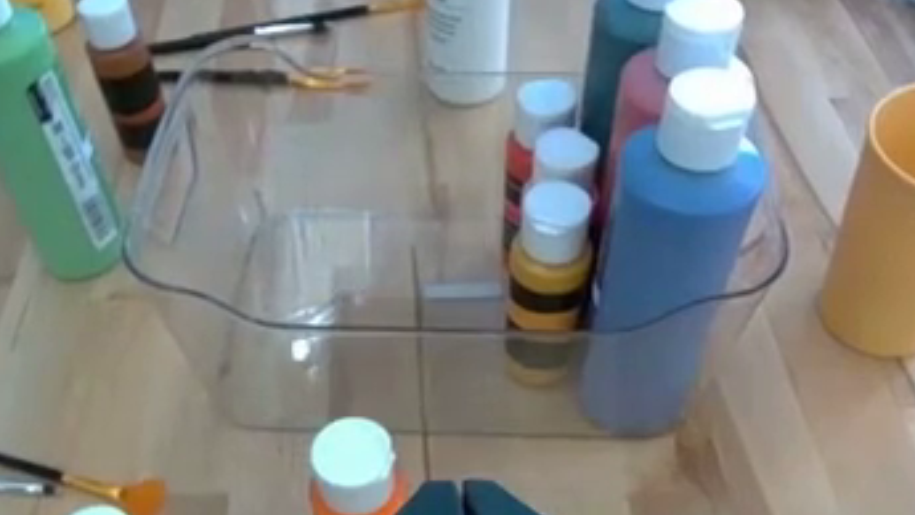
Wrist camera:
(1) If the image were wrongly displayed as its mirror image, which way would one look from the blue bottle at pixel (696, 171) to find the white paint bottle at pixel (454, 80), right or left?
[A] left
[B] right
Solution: [B] right
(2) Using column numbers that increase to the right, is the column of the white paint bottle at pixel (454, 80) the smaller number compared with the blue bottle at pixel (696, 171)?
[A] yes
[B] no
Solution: [A] yes
